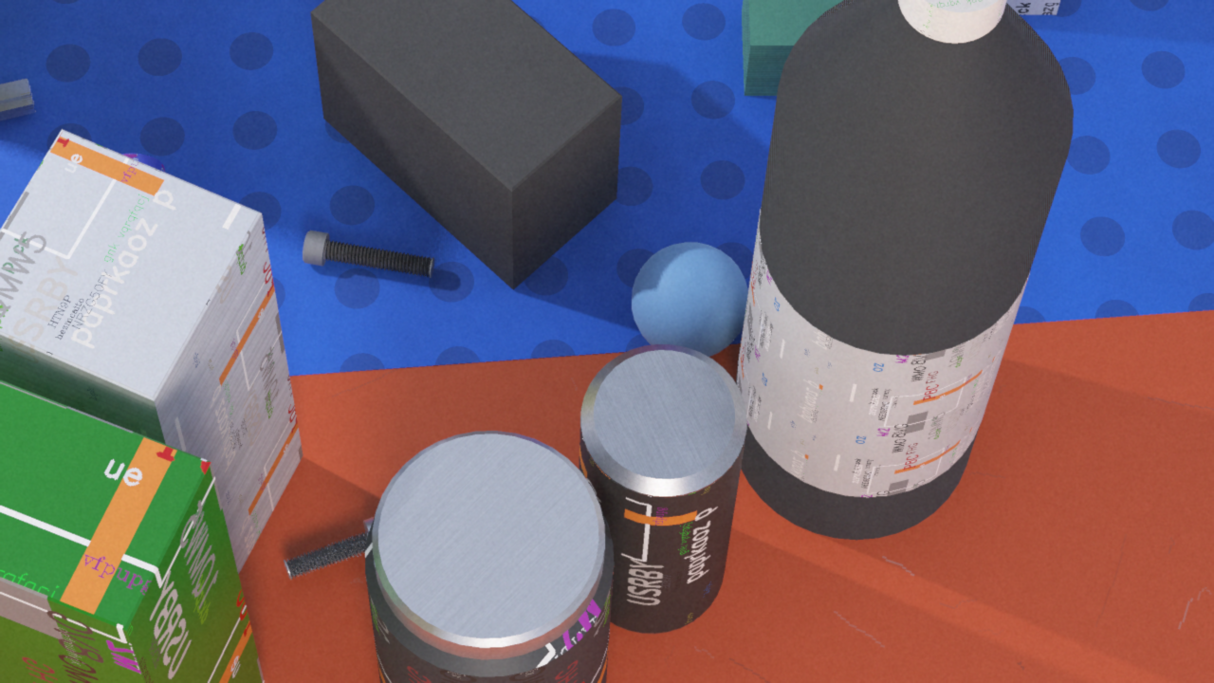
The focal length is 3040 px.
How big is the depth gap between the ball at <690, 298> and the jar at <489, 566>?
Options: 159 millimeters | 87 millimeters
159 millimeters
need distance the ball at <690, 298> to the box at <473, 119>
Options: 313 millimeters | 177 millimeters | 100 millimeters
100 millimeters
How far off is the bolt at <362, 255> from whoever took this picture?
Options: 1126 millimeters | 1667 millimeters
1126 millimeters
depth of the box at <473, 119>
Options: 1072 millimeters | 2176 millimeters
1072 millimeters
Estimate the true distance between the jar at <489, 566> and the bolt at <362, 255>.
Options: 430 millimeters | 229 millimeters | 122 millimeters
229 millimeters
what depth is the point at <744, 272> at
Options: 2416 millimeters | 1137 millimeters | 3522 millimeters | 1657 millimeters
1137 millimeters
